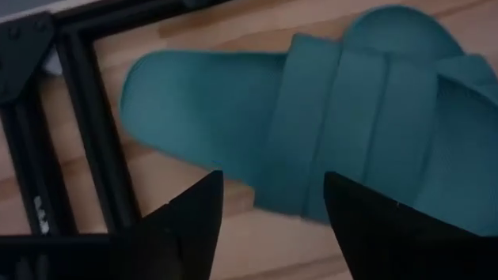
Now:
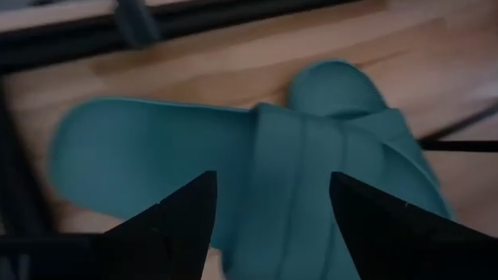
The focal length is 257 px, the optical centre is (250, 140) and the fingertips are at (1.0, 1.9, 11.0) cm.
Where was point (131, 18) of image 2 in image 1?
out of view
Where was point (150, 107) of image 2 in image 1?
[201, 57]
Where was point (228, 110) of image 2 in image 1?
[267, 53]
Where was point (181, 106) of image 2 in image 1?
[226, 54]
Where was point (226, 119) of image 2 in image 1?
[267, 63]
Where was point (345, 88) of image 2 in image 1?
[410, 34]
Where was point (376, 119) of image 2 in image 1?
[449, 64]
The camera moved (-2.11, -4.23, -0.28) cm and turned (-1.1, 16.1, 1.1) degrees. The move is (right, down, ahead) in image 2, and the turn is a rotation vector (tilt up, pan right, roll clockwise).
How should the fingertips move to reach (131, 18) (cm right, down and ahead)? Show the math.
Same point in image 1: out of view, so can't triangulate
Estimated depth: about 18.6 cm
Right of the camera = (x - centre x) * depth / focal length = (131 - 250) * 18.6 / 257 = -8.6 cm
Down from the camera = (y - centre y) * depth / focal length = (18 - 140) * 18.6 / 257 = -8.8 cm
Offset = (right, down, depth) - fingertips = (-8.6, -8.8, 18.6) - (1.0, 1.9, 11.0) = (-9.6, -10.7, 7.6) cm
Would the fingertips close on that exact spot? no
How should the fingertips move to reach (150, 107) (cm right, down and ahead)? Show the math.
Same point in image 1: (201, 57)
Lens distortion: small
With the camera's turn undone = (201, 57) rotated by (1.1, -16.1, -1.1) degrees = (117, 44)
Shift in y = 44 - 107 = -63 px
Pixels from centre = 44 - 140 = -96 px
Depth = (focal length * move down - pixels from centre * move ahead) / shift = (257 * (-4.23) - (-96) * (-0.28)) / (-63) = (-1087.11 - 26.88) / (-63) = -1113.99 / (-63) = 17.7 cm
Right of the camera = (x - centre x) * depth / focal length = (150 - 250) * 17.7 / 257 = -6.9 cm
Down from the camera = (y - centre y) * depth / focal length = (107 - 140) * 17.7 / 257 = -2.3 cm
Offset = (right, down, depth) - fingertips = (-6.9, -2.3, 17.7) - (1.0, 1.9, 11.0) = (-7.9, -4.2, 6.7) cm
Would the fingertips close on that exact spot? no
